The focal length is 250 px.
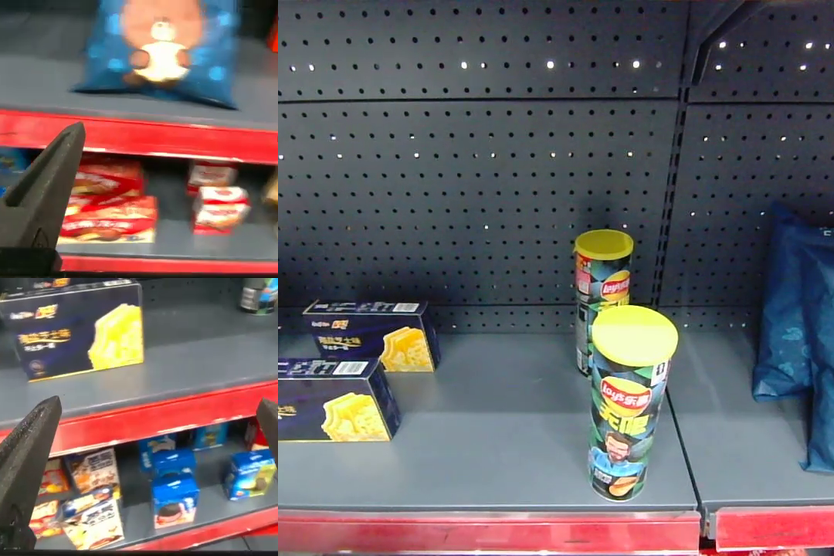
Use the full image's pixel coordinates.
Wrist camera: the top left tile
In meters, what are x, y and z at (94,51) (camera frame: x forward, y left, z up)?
(0.273, 0.046, 0.093)

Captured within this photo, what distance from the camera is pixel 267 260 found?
1.967 ft

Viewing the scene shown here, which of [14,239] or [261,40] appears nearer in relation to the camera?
[14,239]

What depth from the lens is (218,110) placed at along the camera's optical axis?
0.30m

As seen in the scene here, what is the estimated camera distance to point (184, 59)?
263 mm

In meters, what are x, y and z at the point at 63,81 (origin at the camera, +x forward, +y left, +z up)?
(0.333, 0.095, 0.074)

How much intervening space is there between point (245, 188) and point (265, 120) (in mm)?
487

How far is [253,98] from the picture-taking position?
1.074 feet

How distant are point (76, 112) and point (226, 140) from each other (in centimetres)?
17.8

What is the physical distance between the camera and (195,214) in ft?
2.00

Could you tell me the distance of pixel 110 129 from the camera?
0.951 ft

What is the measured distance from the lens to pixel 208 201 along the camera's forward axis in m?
0.56

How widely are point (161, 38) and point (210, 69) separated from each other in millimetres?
64

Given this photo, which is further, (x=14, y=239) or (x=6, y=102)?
(x=6, y=102)

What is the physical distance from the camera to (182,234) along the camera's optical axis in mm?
637

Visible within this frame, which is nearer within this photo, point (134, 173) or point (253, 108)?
point (253, 108)

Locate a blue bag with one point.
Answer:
(163, 46)

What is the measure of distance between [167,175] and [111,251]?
10.05 inches
